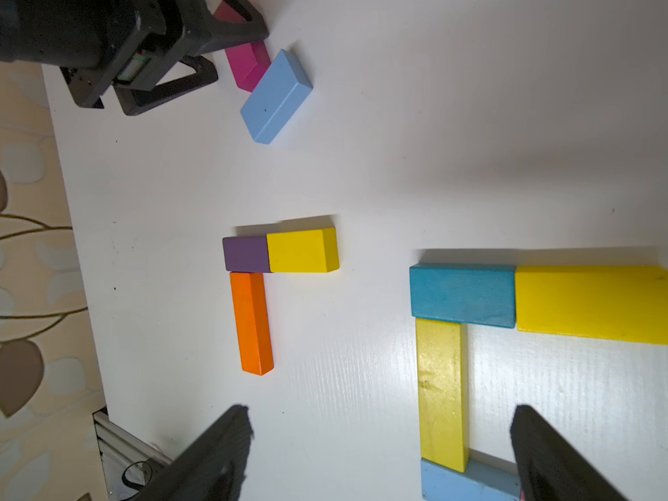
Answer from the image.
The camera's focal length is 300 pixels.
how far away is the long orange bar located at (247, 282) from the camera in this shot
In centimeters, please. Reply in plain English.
The distance between the lens and the long orange bar located at (247, 282) is 25.9 cm.

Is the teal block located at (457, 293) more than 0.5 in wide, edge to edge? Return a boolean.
True

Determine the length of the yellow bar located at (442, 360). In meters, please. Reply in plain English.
Lengthwise, the yellow bar located at (442, 360) comes in at around 0.087 m.

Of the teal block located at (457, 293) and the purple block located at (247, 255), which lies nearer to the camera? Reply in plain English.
In this photo, of the teal block located at (457, 293) and the purple block located at (247, 255), the one closer to the camera is the teal block.

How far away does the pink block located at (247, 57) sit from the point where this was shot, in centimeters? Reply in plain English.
From the lens, the pink block located at (247, 57) is about 22.3 cm away.

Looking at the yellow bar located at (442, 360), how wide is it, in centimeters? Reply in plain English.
The yellow bar located at (442, 360) has a width of 3.0 cm.

